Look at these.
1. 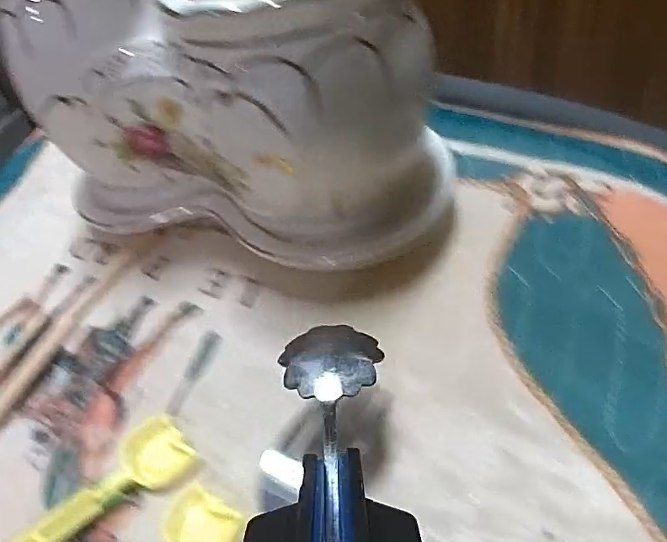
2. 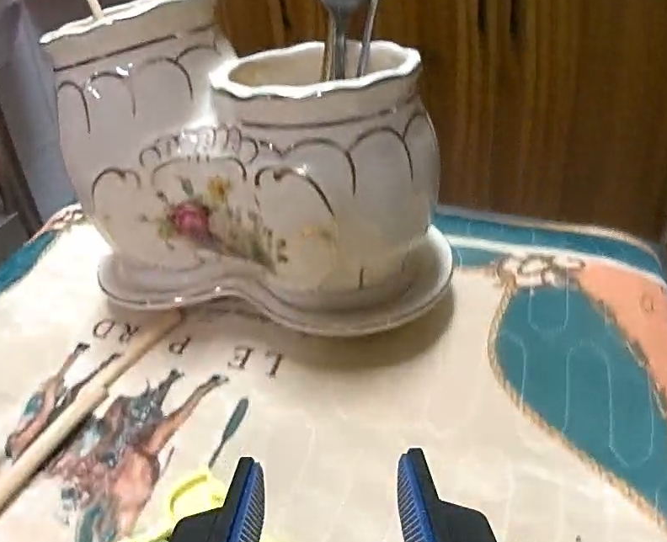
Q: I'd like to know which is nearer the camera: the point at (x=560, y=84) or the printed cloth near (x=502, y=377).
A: the printed cloth near (x=502, y=377)
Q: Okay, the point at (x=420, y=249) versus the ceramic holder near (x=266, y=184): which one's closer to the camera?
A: the ceramic holder near (x=266, y=184)
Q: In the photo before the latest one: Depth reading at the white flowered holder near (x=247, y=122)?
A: about 5.9 inches
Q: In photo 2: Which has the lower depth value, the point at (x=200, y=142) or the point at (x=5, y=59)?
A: the point at (x=200, y=142)
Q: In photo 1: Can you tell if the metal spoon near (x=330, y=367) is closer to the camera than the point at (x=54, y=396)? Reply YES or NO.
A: YES
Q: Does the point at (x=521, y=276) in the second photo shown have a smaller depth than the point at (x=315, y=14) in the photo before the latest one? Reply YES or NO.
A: NO
